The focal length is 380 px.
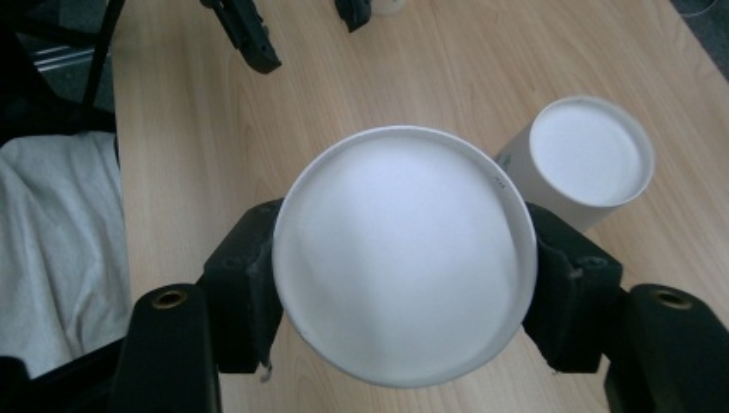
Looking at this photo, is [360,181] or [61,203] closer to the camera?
[360,181]

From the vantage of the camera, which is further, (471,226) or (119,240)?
(119,240)

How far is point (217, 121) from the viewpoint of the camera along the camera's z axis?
0.368 meters

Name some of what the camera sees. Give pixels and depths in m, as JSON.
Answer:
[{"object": "single white paper cup", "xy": [404, 258], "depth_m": 0.080}]

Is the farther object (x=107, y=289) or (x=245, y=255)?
(x=107, y=289)

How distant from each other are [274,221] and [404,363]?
41 millimetres

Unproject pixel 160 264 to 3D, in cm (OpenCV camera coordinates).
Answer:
(-17.8, 5.1, 32.6)

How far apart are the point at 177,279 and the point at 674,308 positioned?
1.109 feet

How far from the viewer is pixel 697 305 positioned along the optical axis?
0.206 feet

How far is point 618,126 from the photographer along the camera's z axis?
0.166 m

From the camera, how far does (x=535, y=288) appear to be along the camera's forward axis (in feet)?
0.265

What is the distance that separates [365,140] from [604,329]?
0.198 feet

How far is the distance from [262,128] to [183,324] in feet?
1.073

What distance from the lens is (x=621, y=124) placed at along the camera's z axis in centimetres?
16.6

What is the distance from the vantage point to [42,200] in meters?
0.339

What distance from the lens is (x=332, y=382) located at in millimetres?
293

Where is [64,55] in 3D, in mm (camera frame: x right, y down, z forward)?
(-892, -448, 1106)

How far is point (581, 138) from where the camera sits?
164mm
